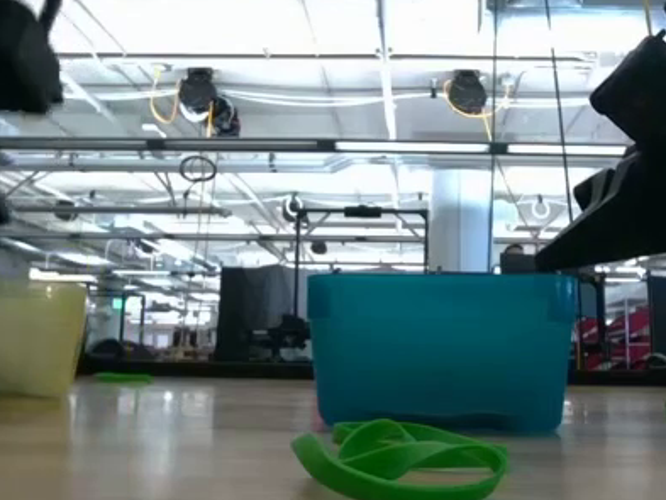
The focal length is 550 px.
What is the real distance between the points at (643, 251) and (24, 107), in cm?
33.4
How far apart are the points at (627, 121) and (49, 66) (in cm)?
32.3
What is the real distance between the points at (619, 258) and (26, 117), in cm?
33.2
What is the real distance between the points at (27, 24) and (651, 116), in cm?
32.5
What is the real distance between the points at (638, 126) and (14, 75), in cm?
33.5
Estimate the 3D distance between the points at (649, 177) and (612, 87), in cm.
6.7
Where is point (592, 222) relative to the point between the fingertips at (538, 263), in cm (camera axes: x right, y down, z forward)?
2.7, -2.2, -1.3
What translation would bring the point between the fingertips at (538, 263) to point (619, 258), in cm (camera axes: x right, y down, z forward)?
4.2, -0.2, -1.4
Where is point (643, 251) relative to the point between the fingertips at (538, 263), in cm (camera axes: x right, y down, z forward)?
5.4, -0.6, -1.9
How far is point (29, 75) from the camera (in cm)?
26.0
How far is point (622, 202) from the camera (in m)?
0.308
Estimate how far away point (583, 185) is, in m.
0.390
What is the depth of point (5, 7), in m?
0.248
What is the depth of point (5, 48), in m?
0.243
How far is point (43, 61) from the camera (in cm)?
27.3
